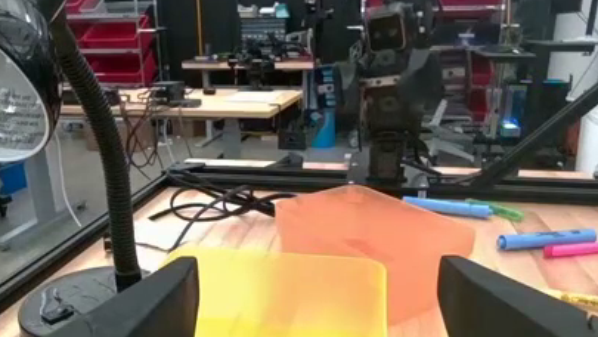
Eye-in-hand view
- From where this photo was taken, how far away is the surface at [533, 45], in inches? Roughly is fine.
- 146 in.
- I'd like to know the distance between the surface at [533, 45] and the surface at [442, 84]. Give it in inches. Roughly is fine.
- 143 in.
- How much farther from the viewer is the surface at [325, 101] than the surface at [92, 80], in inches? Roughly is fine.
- 9 in.
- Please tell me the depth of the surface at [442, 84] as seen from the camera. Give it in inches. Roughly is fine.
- 22 in.
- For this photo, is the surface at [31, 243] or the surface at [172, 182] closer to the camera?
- The surface at [172, 182].
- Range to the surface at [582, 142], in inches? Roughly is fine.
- 145 in.
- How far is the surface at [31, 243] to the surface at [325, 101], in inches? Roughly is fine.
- 104 in.
